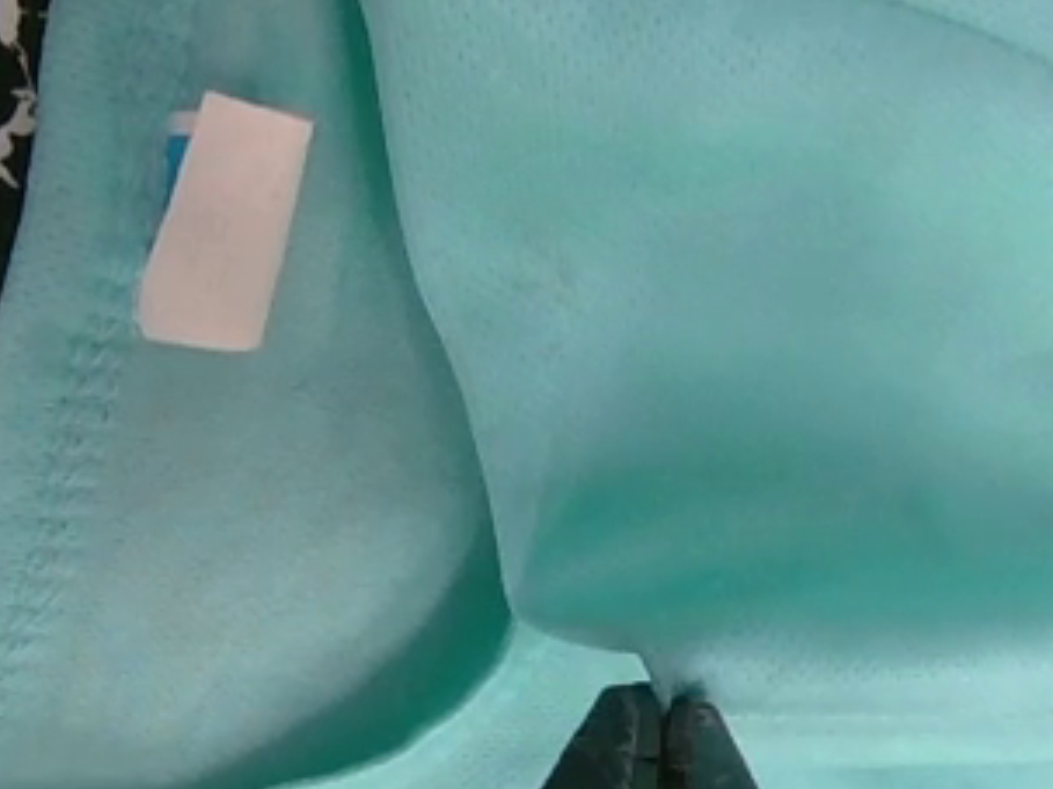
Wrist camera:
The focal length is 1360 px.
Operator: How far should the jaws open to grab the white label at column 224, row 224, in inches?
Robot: 0.5 in wide.
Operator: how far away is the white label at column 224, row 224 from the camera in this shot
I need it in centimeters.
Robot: I'd estimate 14.3 cm.
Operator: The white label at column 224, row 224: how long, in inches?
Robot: Approximately 1.0 in.
